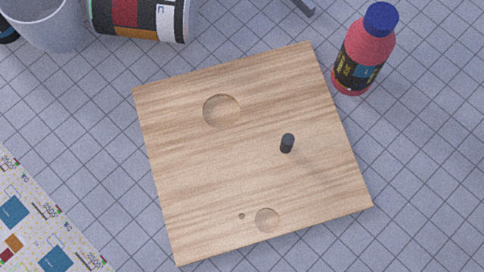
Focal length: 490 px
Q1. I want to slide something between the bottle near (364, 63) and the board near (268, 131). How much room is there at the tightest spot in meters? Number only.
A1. 0.009

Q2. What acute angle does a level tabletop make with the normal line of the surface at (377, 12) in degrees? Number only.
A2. 90

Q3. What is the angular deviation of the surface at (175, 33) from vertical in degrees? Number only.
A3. 14

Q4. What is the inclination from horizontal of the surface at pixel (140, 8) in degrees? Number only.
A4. 37

